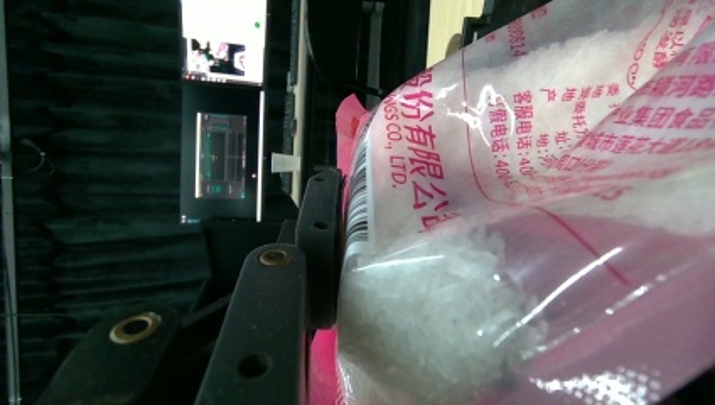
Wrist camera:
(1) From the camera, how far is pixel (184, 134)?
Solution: That's 64.8 in.
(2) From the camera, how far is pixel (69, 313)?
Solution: That's 75.2 in.
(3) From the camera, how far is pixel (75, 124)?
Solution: That's 71.4 in.
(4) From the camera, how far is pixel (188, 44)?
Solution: That's 63.3 in.
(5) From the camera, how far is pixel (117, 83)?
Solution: That's 71.8 in.
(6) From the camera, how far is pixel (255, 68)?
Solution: That's 66.5 in.
